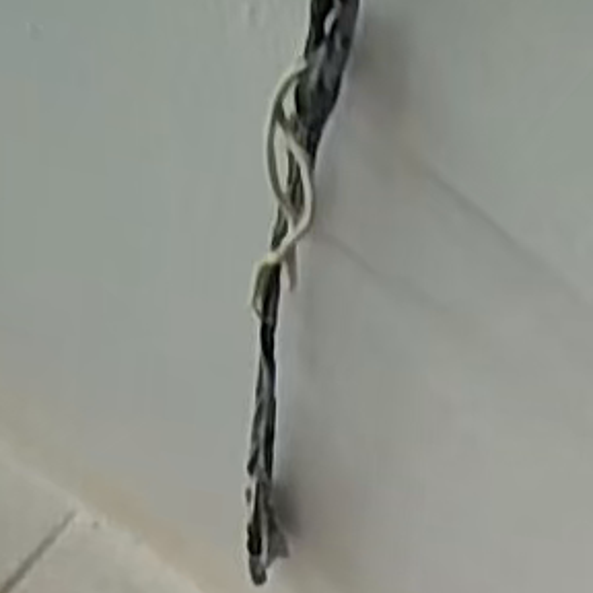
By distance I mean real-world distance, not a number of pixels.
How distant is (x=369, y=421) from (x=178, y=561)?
231 millimetres

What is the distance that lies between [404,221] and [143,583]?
0.34m

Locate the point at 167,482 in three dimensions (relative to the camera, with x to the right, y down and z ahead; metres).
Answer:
(-0.064, 0.093, 0.633)

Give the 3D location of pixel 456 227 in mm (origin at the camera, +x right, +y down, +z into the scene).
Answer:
(40, -17, 313)

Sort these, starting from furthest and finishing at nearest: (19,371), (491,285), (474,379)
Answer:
(19,371)
(474,379)
(491,285)

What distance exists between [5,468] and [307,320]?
308 mm

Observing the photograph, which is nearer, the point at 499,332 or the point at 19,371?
the point at 499,332

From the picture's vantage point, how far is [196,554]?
2.021 feet

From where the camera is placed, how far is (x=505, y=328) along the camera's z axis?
330mm

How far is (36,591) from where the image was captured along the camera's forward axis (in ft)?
2.00

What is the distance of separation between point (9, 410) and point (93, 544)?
91mm

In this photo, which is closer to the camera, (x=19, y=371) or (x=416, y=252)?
(x=416, y=252)

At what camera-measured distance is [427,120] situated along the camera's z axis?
294 millimetres

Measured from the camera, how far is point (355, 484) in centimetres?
45.2

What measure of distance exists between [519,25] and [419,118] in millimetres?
44

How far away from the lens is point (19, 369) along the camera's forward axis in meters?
0.67

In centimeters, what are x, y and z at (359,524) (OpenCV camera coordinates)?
(2.3, 8.4, 47.0)

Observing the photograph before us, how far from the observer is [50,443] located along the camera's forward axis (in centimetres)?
65.2

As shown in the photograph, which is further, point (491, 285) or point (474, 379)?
point (474, 379)

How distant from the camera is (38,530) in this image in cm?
62.7

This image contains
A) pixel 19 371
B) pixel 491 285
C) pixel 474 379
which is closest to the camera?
pixel 491 285

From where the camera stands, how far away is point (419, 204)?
0.32 m

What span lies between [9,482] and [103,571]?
0.237 ft
